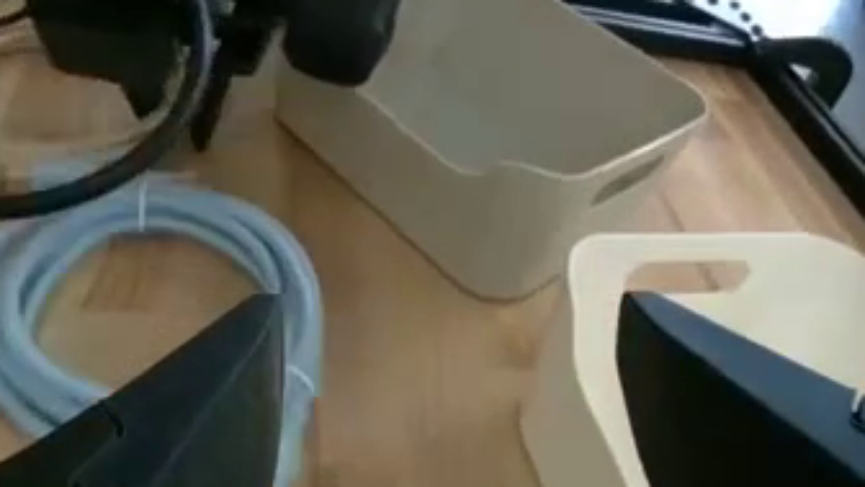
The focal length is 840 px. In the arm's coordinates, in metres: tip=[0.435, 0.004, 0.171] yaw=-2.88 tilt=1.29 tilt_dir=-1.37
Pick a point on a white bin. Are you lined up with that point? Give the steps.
White bin: at (508, 135)
Going straight down, the gripper lands: below the image
Offset right in the image: about 0.088 m
Offset up in the image: about 0.330 m
Image right, in the arm's axes = (cos(yaw), sin(yaw)) = (cos(-2.88), sin(-2.88)) = (-0.966, -0.259)
Image up, in the arm's axes = (-sin(yaw), cos(yaw)) = (0.259, -0.966)
Move = offset right * image right + offset up * image up = 0.088 * (-0.966, -0.259) + 0.330 * (0.259, -0.966) = (0.000, -0.342) m
New position = tip + move = (0.435, 0.004) + (0.000, -0.342) = (0.435, -0.338) m
Distance to move = sqrt(0.000^2 + (-0.342)^2) = 0.342 m
Lined up (within 0.02 m)? 0.342 >= 0.02, so no
